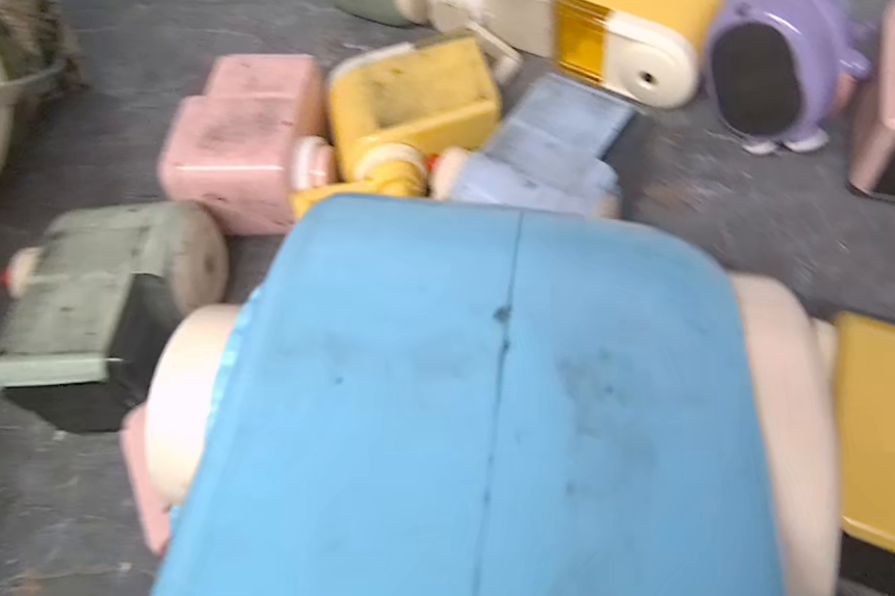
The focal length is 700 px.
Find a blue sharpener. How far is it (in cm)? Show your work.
Location: (468, 504)
Edges: (174, 515), (774, 515)
Span in pixels = 774 - 174 = 600 px
Actual span ≈ 5.7 cm
Distance = focal length * actual span / span in pixels = 700 * 5.7 / 600 = 6.7 cm
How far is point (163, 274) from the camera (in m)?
0.288
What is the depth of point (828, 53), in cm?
33.6
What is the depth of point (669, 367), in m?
0.076
